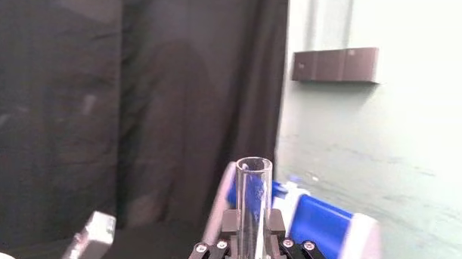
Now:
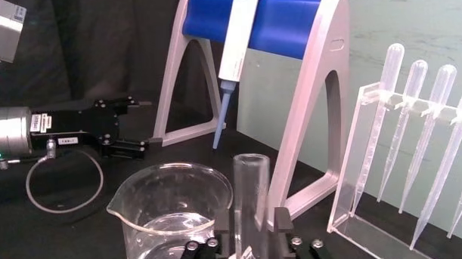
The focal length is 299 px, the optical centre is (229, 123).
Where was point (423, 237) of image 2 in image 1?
out of view
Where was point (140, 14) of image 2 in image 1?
[187, 155]
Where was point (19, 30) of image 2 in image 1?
[109, 241]
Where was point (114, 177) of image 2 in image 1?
out of view
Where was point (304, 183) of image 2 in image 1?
out of view
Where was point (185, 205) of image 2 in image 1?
out of view
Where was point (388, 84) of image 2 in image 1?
out of view
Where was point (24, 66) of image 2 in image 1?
[82, 199]
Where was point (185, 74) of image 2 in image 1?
hidden
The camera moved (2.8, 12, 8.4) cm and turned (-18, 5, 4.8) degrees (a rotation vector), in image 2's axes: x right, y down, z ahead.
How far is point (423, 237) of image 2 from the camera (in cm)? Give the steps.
Same point in image 1: out of view, so can't triangulate
Depth by eye ≈ 37.5 cm
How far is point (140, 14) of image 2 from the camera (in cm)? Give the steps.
Same point in image 1: (187, 155)
Lens distortion: small
Without the rotation = (187, 155) rotated by (18, -5, -4.8) degrees = (158, 65)
Shift in y = 65 − 14 = 51 px
Pixels from centre = 65 − 123 = -58 px
Depth = (focal length × move down − pixels from centre × move ahead) ÷ shift = (299 × 12 − (-58) × 8.4) ÷ 51 = (3588 − (-487.2)) ÷ 51 = 4075.2 ÷ 51 = 79.9 cm
